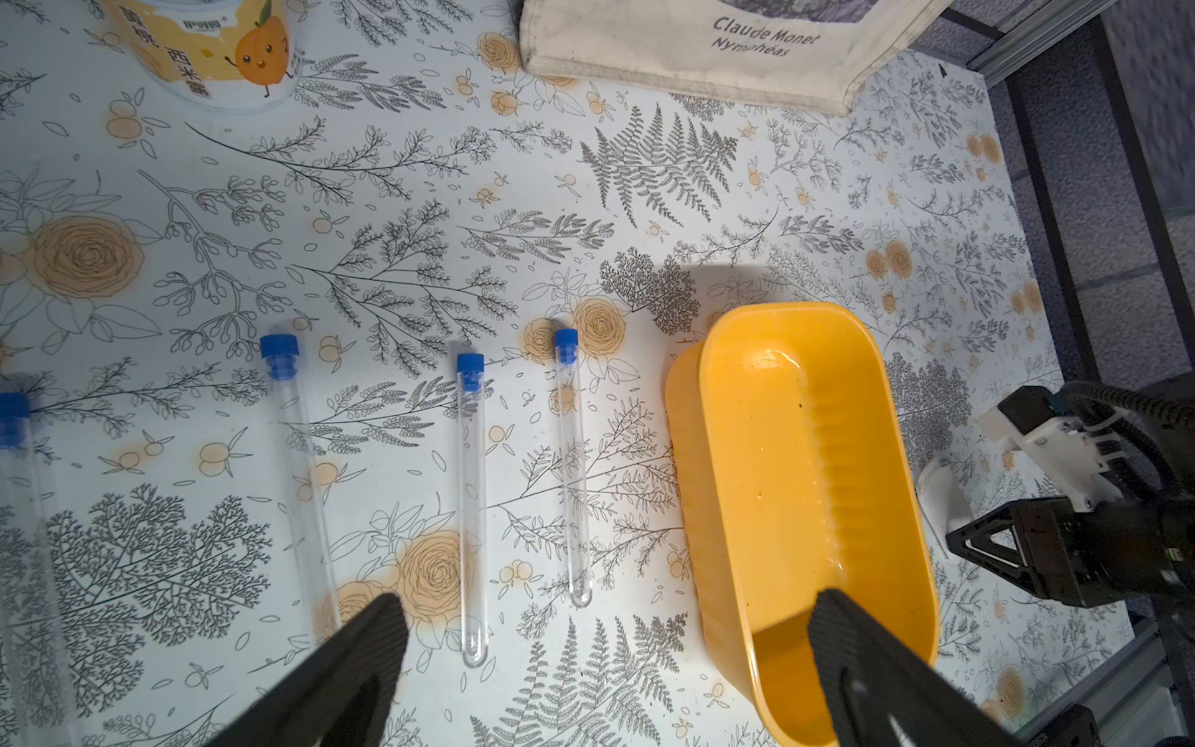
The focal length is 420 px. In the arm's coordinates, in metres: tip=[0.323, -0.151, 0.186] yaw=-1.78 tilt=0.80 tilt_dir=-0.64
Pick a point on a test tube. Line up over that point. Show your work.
Test tube: pixel (566, 335)
Going straight down, the gripper lands at: (490, 530)
Offset right in the image ≈ 0.039 m
Offset up in the image ≈ 0.111 m
Image right, in the arm's axes = (cos(yaw), sin(yaw)) = (cos(-1.78), sin(-1.78)) = (-0.208, -0.978)
Image up, in the arm's axes = (-sin(yaw), cos(yaw)) = (0.978, -0.208)
Move = offset right × image right + offset up × image up = 0.039 × (-0.208, -0.978) + 0.111 × (0.978, -0.208) = (0.100, -0.061) m
Target = tip + move = (0.323, -0.151) + (0.100, -0.061) = (0.423, -0.212) m
Distance to move = √(0.100² + (-0.061)²) = 0.117 m
Lined up to begin with (within 0.02 m)? 0.117 ≥ 0.02, so no
